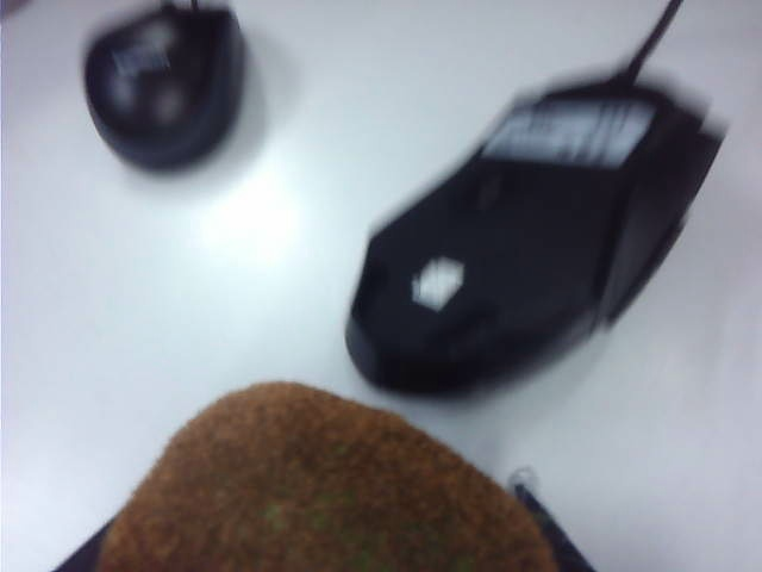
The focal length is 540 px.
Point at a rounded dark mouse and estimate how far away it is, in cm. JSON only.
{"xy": [164, 84], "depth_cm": 19.8}
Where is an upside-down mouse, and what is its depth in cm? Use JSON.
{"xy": [524, 255], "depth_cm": 11.5}
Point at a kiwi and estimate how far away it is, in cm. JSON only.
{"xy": [323, 489], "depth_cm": 7.5}
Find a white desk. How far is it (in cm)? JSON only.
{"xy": [299, 228], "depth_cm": 18.6}
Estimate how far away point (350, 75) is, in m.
0.235
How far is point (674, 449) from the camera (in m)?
0.131
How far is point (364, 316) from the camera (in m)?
0.125
